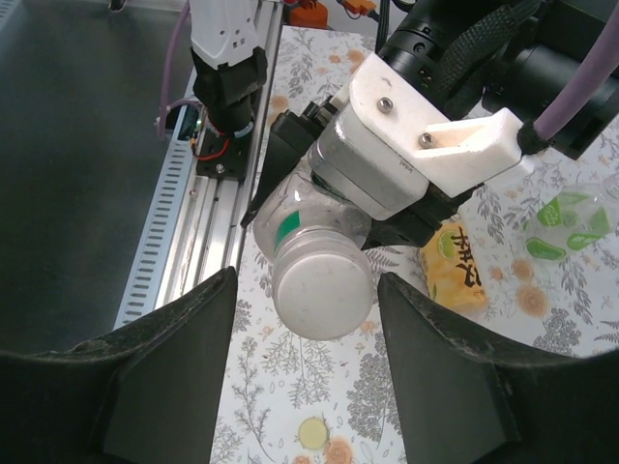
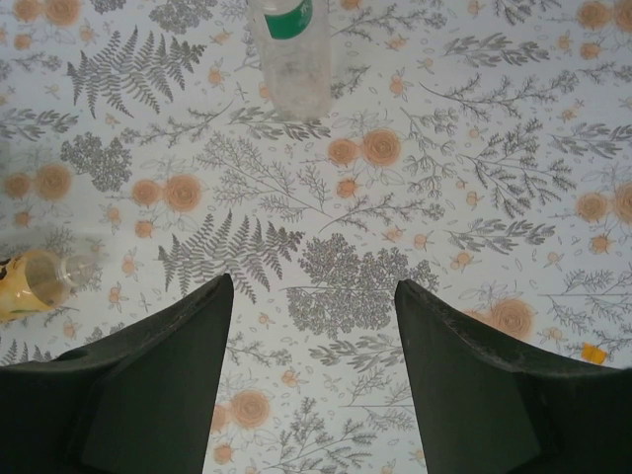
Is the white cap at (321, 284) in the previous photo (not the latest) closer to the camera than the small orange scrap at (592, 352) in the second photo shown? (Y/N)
Y
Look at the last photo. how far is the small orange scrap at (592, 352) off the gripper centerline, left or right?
10.9in to the right
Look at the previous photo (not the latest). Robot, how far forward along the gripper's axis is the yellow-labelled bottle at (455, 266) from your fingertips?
6.7in
